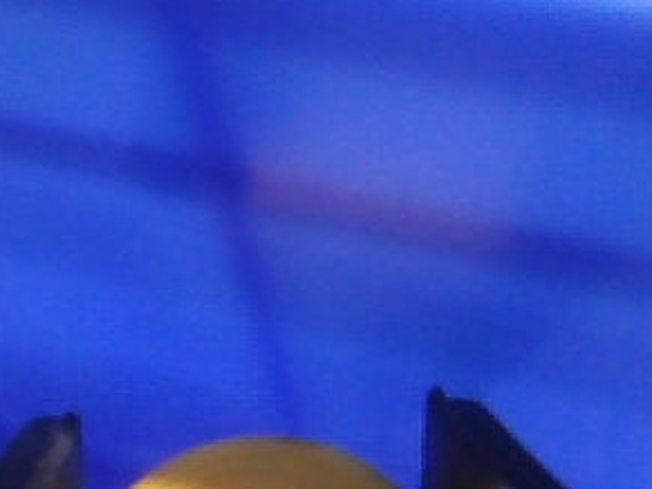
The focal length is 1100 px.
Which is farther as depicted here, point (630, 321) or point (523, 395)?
point (523, 395)

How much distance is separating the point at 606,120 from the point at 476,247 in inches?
0.87

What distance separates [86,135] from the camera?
9.3cm

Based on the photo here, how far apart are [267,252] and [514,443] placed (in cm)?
2.8

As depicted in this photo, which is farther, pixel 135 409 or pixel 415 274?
pixel 135 409

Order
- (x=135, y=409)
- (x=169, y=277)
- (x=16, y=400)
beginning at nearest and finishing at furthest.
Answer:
1. (x=169, y=277)
2. (x=135, y=409)
3. (x=16, y=400)

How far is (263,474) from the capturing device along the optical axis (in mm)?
107

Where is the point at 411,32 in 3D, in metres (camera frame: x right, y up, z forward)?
(0.005, 0.013, 0.069)

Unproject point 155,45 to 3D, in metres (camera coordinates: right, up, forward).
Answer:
(-0.012, 0.014, 0.078)

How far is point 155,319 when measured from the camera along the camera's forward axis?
0.427 feet

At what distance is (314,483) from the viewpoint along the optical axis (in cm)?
10.7

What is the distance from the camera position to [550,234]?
3.44 inches

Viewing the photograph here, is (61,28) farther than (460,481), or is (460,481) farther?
(460,481)

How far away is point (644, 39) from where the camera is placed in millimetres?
65

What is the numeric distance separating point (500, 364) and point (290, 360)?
0.027m

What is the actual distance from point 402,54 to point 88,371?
100 millimetres

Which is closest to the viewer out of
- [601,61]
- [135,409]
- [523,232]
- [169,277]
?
[601,61]

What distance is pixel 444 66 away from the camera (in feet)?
0.234

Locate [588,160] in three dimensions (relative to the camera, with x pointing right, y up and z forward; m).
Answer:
(0.018, 0.006, 0.077)

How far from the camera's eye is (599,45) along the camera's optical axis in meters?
0.066

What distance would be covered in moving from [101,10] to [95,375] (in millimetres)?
93

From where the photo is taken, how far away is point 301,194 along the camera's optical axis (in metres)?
0.092

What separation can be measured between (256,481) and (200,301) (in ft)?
0.074
